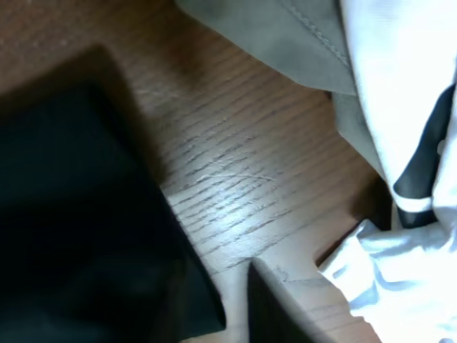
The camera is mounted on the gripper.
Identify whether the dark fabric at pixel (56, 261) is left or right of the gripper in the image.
In the photo, the dark fabric at pixel (56, 261) is found to the left of the gripper.

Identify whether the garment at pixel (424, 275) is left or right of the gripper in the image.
In the photo, the garment at pixel (424, 275) is found to the right of the gripper.

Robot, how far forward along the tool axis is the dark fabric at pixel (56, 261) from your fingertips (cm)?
Moving straight along its axis, the tool tip reaches the level of the dark fabric at pixel (56, 261) after 4 centimetres.

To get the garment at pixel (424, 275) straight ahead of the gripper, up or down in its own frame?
In the gripper's own frame, the vertical direction toward the garment at pixel (424, 275) is down.

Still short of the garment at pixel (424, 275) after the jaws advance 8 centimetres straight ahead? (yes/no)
No

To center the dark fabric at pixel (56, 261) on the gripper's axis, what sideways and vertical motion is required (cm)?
The sideways and vertical offset from the gripper's axis to the dark fabric at pixel (56, 261) is 8 centimetres to the left and 3 centimetres down.

